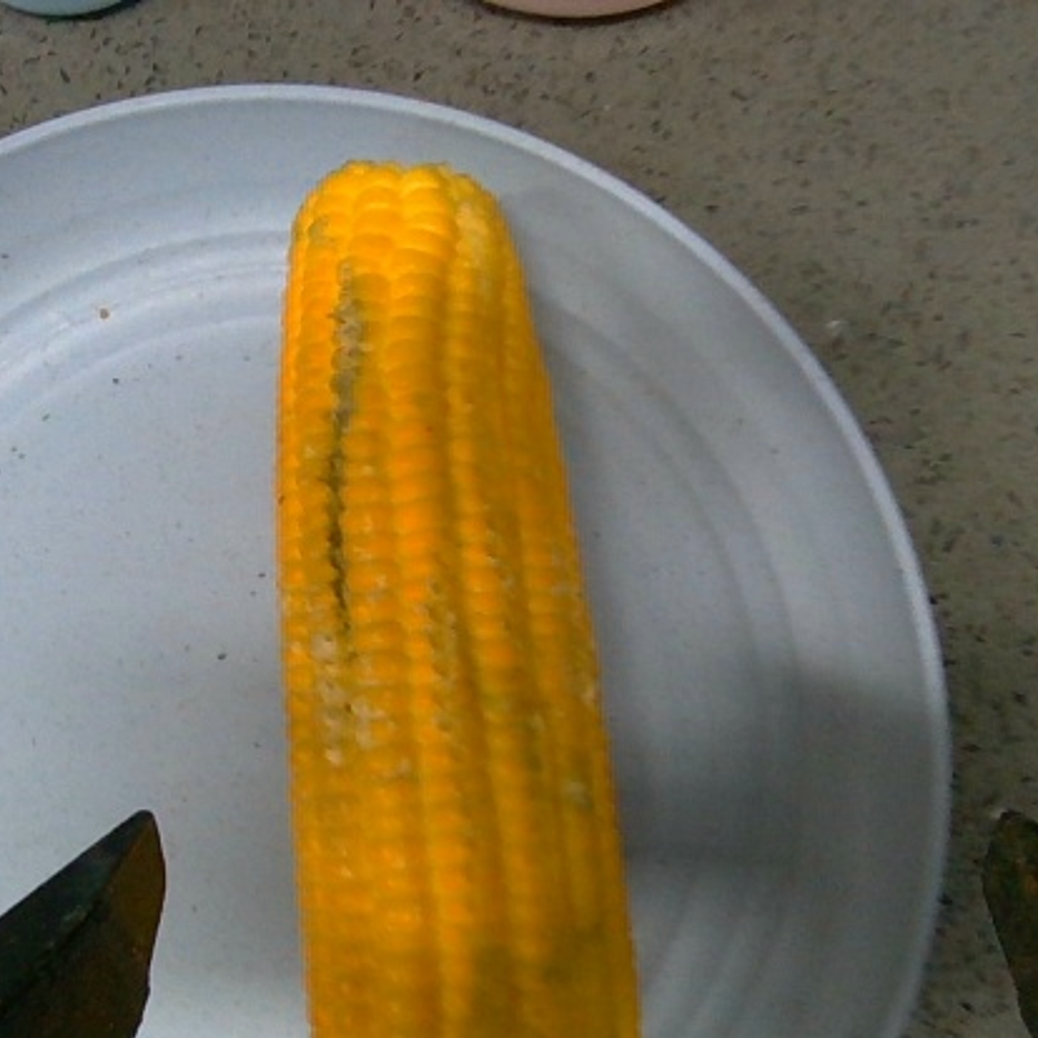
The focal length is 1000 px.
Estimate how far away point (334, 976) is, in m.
0.133
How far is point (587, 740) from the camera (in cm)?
14.4
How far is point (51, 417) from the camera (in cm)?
19.0
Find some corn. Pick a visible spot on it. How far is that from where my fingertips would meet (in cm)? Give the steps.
Where the fingertips would meet: at (551, 837), depth ≈ 10.0 cm
Corn: at (462, 891), depth ≈ 12.9 cm
Forward = object depth - fingertip depth = 12.9 - 10.0 = 2.9 cm
Right of the fingertips ≈ -0.9 cm
Down from the fingertips ≈ 1.4 cm
Distance = √(forward² + right² + down²) = √(2.9² + (-0.9)² + 1.4²) = 3.3 cm
